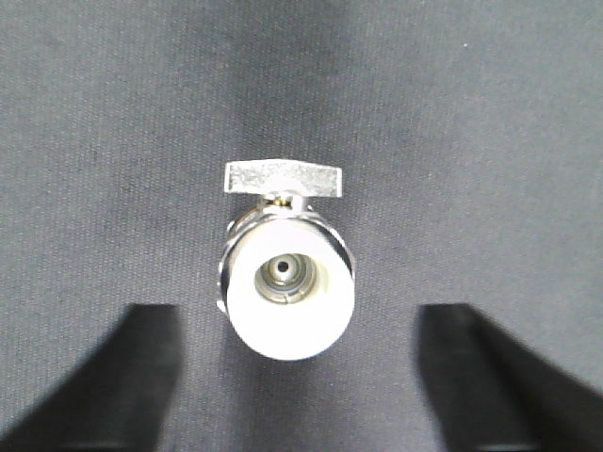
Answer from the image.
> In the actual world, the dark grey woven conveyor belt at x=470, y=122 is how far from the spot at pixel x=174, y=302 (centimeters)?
17.6
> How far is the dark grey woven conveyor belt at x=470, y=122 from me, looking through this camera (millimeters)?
243
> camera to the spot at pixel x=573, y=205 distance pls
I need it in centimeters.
25.6
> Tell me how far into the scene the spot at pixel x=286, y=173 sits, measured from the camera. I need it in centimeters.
18.4
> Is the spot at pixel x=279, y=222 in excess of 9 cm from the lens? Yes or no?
Yes
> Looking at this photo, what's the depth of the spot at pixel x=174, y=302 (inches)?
9.0
